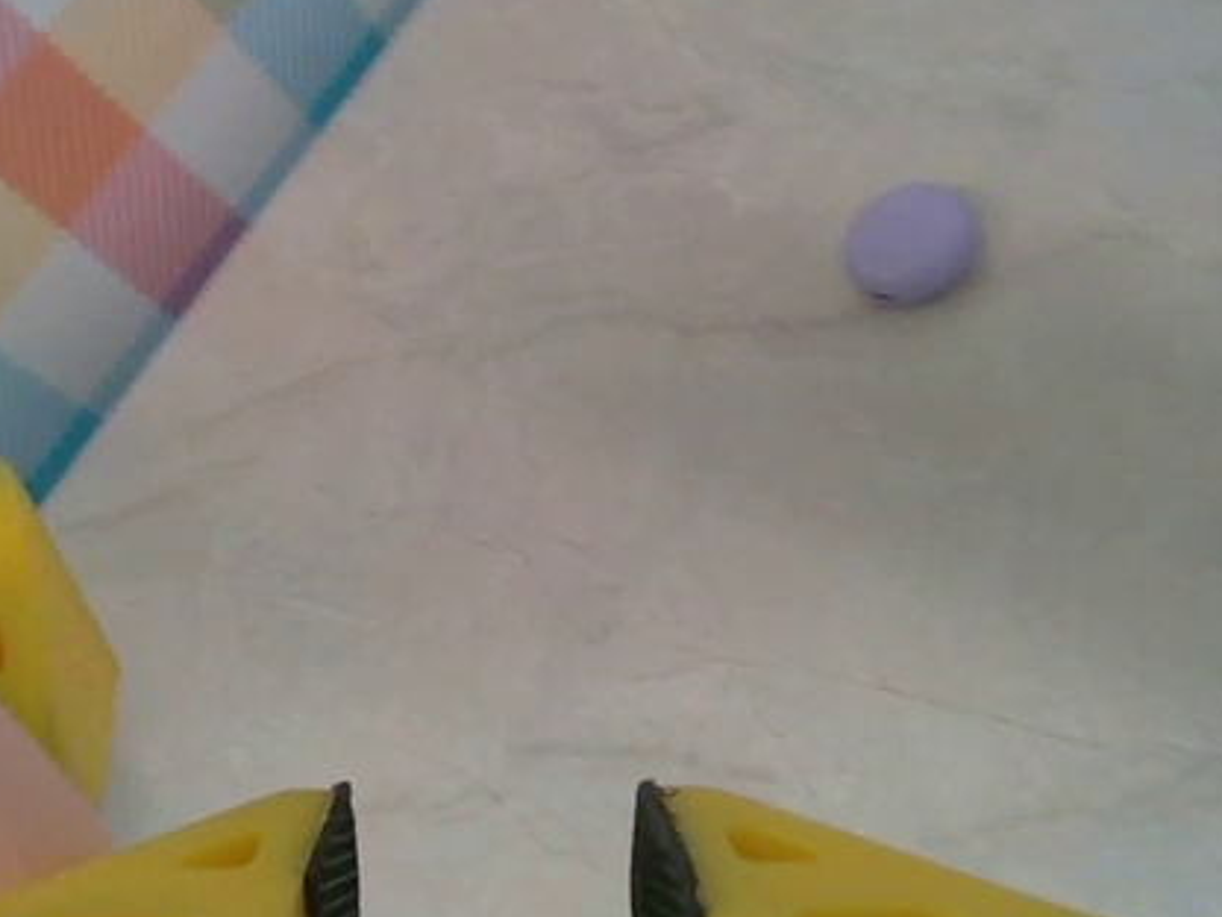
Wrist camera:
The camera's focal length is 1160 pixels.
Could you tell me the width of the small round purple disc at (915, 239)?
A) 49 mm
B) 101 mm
A
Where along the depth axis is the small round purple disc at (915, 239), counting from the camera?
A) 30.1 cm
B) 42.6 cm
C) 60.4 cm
B
